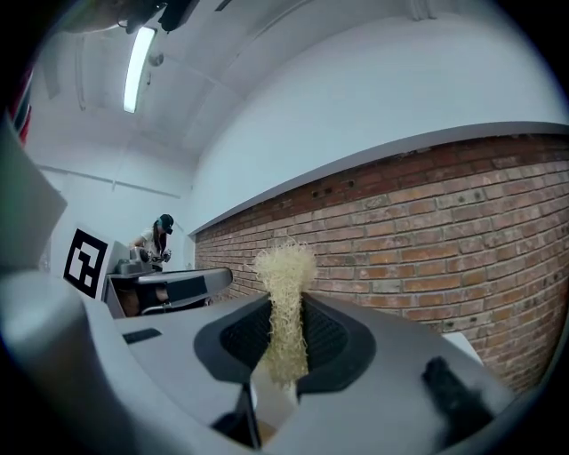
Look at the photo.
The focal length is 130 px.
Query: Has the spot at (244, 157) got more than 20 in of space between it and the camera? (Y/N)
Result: Y
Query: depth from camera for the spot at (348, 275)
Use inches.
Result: 21.8 in.
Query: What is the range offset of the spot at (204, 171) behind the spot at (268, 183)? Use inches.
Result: Around 45.2 in, I think.
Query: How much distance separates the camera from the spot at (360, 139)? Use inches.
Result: 17.8 in.
